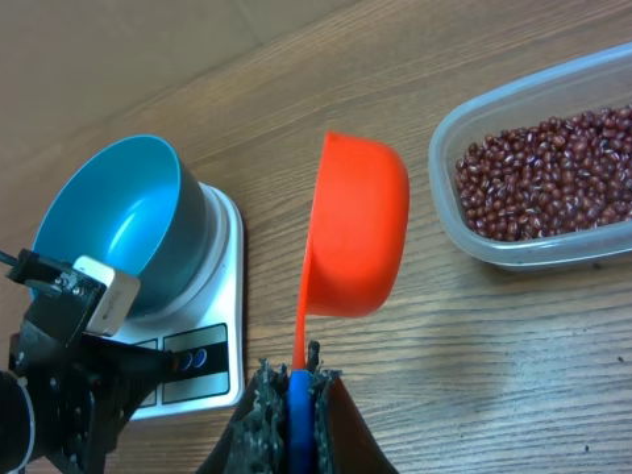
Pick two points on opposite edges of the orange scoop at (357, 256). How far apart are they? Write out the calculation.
True span ≈ 2.7 cm
Edges: (307, 249), (399, 263)
Apparent span = sqrt((399 - 307)^2 + (263 - 249)^2) = 93 px
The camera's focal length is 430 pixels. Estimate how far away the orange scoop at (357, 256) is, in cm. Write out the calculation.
Distance from the camera = focal length * true span / apparent span = 430 * 2.7 / 93 = 12.5 cm
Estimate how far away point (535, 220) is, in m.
0.249
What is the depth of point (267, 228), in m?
0.403
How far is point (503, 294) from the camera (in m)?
0.286
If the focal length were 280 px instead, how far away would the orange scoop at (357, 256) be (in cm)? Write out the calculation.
Distance from the camera = focal length * true span / apparent span = 280 * 2.7 / 93 = 8.1 cm
